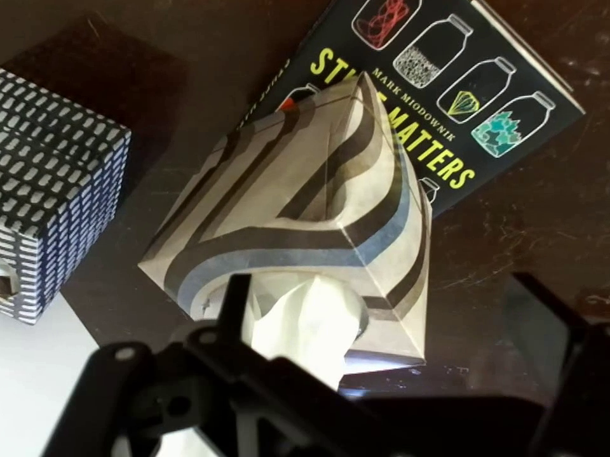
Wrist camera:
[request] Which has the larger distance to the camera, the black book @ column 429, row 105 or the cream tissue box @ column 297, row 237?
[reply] the black book
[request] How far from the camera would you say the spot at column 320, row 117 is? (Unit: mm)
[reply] 248 millimetres
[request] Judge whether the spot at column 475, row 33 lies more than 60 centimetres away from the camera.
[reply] no
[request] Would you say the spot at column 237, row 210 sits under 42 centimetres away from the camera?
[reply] yes
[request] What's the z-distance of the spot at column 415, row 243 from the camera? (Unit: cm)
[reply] 23.8 centimetres
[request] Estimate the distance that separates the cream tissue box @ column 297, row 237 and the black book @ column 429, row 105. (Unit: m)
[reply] 0.136 metres
